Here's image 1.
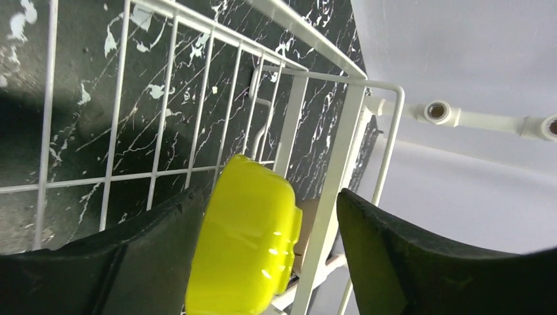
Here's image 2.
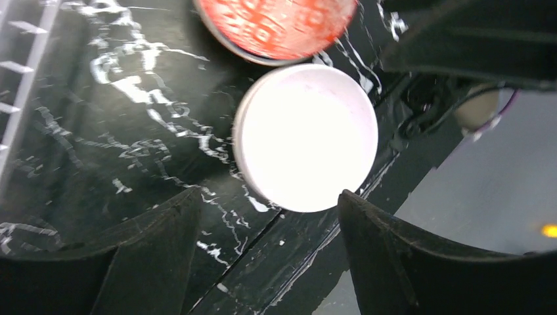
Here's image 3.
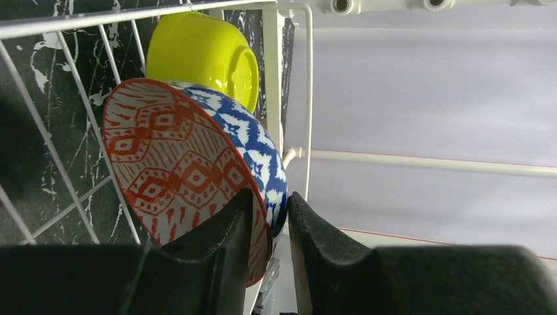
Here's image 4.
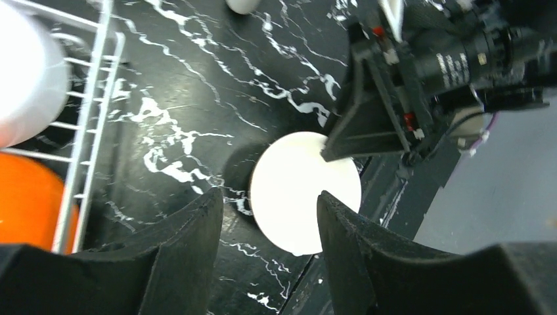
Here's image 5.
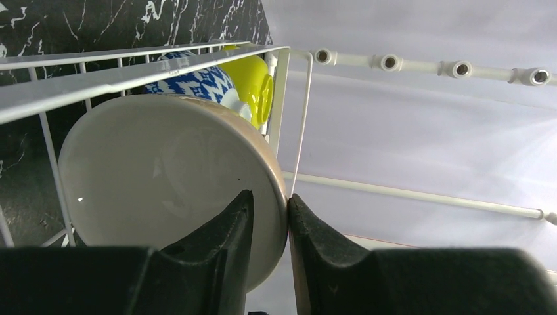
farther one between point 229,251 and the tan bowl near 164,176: the tan bowl near 164,176
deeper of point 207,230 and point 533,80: point 533,80
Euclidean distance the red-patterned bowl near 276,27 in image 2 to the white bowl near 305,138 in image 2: 105mm
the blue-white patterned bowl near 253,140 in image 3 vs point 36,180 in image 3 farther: point 36,180 in image 3
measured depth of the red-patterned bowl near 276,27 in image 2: 242mm
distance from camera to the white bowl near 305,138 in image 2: 211mm
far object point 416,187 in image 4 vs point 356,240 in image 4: point 416,187 in image 4
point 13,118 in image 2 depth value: 213mm
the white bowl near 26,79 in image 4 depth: 177mm
